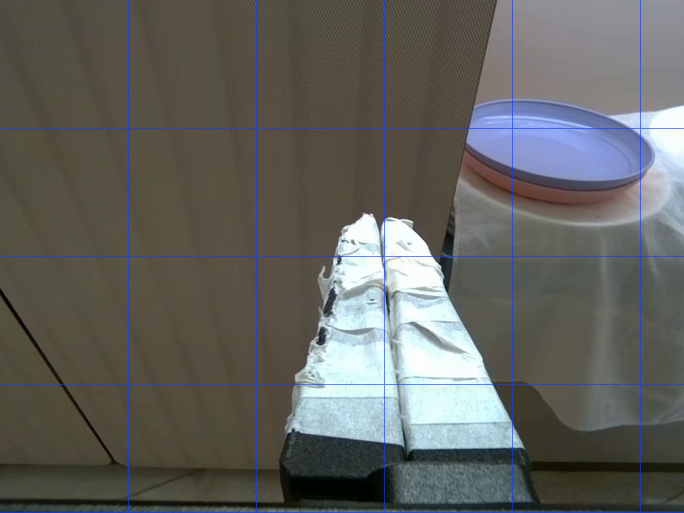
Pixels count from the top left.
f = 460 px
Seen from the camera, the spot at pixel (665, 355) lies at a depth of 46.5 cm.
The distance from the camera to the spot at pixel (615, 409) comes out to 49.7 cm.
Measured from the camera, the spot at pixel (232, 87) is 29.4 cm away.
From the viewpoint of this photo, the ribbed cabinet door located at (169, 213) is 35.8 cm away.
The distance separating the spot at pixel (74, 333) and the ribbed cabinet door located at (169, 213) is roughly 19.6 cm.
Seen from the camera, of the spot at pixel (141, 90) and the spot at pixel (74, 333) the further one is the spot at pixel (74, 333).
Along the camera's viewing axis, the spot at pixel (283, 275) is 40.1 cm out.
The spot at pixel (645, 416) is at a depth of 50.8 cm.
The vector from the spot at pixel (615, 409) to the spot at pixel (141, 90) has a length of 54.3 cm.
